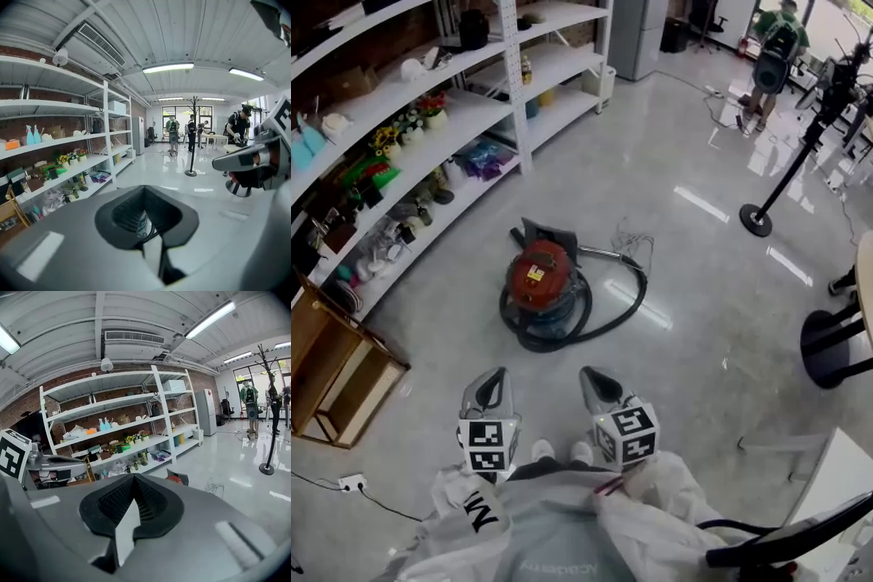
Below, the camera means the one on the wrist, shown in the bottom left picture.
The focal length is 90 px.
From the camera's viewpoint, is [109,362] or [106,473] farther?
[106,473]

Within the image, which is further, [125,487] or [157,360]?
[157,360]

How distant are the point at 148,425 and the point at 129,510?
1.73 m

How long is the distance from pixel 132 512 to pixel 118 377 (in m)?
2.01

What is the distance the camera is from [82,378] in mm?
1349

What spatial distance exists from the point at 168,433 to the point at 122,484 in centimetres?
153.9

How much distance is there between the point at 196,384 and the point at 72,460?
4.07m

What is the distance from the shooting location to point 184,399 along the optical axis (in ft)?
8.50

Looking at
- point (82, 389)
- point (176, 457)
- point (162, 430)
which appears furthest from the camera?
point (162, 430)

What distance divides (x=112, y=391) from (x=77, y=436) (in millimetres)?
1158

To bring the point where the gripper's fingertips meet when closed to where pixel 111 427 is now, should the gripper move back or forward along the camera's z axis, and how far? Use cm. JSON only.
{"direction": "forward", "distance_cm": 116.1}

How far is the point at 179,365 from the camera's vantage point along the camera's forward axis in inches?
86.45

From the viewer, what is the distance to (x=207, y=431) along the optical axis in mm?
2522

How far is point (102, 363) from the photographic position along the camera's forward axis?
40.49 inches

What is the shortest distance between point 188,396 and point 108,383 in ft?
8.45

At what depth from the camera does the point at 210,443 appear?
2039 millimetres

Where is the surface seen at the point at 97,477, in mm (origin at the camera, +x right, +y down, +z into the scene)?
(-781, 699, 1230)

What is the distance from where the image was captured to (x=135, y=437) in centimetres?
154.7

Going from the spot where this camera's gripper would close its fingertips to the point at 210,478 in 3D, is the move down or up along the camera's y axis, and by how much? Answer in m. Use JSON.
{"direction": "down", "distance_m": 0.556}

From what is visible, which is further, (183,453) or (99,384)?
(183,453)

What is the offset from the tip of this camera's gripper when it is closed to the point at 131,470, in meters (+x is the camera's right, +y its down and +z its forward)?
(-0.230, 0.558, 1.337)

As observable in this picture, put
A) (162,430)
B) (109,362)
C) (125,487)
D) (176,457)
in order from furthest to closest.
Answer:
(162,430) > (176,457) > (109,362) > (125,487)

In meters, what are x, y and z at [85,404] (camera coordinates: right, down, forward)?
(-1.212, -0.663, 1.446)

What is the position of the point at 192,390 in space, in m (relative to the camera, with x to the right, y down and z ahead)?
(1.110, -1.053, 1.762)

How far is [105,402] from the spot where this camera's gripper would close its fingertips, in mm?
1207

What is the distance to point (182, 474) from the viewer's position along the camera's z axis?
0.80 metres

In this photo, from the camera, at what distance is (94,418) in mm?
1562
